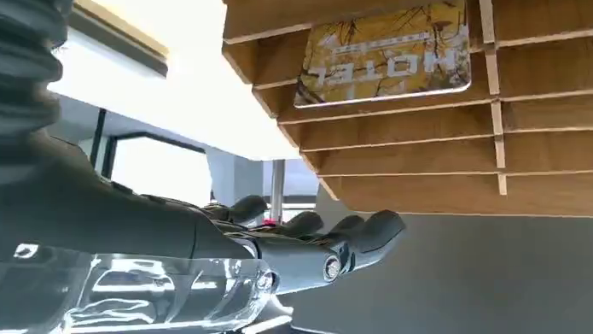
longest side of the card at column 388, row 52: 52 millimeters.
